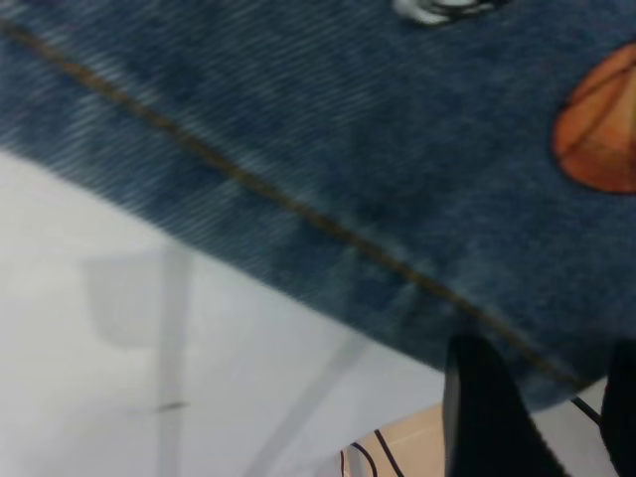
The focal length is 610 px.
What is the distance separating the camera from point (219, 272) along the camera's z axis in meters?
0.123

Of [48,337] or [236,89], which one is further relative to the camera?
[48,337]

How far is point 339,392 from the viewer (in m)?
0.151

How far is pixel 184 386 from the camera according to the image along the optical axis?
14.3cm

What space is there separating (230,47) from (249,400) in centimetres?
9.1

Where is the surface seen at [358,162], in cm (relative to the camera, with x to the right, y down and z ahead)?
(0.5, -1.4, 9.9)

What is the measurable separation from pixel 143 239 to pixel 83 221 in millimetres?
11

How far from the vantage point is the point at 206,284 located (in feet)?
0.410

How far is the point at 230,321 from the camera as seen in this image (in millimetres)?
132

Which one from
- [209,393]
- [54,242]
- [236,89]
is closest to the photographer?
[236,89]

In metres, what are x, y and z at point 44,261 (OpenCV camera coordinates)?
(-0.054, 0.003, 0.117)

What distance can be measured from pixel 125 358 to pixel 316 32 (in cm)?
8.6

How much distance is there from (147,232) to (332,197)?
0.037m

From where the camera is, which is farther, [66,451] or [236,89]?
[66,451]

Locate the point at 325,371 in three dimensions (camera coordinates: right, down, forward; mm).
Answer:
(0, 30, 145)

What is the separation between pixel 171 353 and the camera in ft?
0.447

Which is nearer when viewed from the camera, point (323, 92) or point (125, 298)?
point (323, 92)

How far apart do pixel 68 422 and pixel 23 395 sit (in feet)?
0.043

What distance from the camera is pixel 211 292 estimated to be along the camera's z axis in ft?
0.415

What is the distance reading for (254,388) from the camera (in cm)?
14.6

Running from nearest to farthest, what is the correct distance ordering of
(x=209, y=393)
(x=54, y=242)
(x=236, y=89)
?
(x=236, y=89)
(x=54, y=242)
(x=209, y=393)

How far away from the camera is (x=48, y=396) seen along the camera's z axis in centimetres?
14.0
